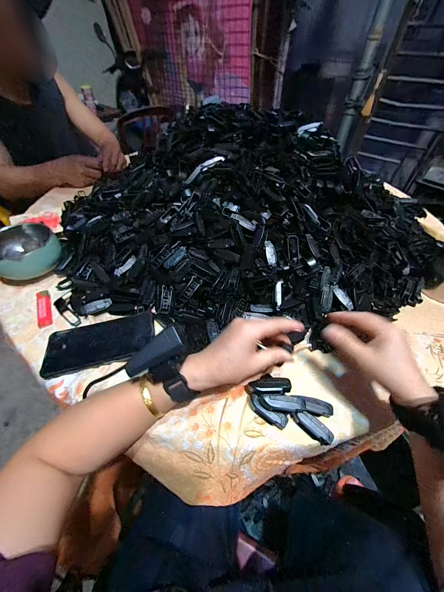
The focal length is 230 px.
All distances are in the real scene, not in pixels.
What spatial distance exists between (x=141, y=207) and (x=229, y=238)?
8.01 inches

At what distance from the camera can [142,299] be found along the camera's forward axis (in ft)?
1.355

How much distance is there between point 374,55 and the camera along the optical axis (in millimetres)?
1593

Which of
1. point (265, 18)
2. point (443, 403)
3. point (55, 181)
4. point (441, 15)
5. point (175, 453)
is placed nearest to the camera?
point (443, 403)

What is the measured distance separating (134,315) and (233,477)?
0.280 m

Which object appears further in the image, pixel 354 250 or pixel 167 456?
pixel 354 250

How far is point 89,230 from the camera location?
479mm

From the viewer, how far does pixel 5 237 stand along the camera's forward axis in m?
0.462

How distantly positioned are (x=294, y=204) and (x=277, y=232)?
2.45 inches

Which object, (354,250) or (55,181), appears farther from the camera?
(55,181)

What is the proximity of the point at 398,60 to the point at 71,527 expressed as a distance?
9.756 feet

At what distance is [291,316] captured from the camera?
39.2cm

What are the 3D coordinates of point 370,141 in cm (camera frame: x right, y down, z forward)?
(135.5, -140.8, 212.7)

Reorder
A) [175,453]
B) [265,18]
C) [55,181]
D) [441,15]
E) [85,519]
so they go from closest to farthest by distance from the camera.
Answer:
[175,453] → [85,519] → [55,181] → [441,15] → [265,18]

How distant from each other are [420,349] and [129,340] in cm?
47.8

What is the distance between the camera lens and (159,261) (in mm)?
418

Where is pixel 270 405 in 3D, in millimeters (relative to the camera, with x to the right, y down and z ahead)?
(61, 138, 294)

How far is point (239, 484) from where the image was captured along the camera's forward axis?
308 mm

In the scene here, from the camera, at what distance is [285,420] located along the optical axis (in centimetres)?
30.2

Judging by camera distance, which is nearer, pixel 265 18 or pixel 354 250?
pixel 354 250

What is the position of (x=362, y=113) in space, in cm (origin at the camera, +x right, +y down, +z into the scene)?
(106.3, -138.1, 177.1)

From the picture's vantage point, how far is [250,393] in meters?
0.319

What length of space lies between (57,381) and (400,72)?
279.0cm
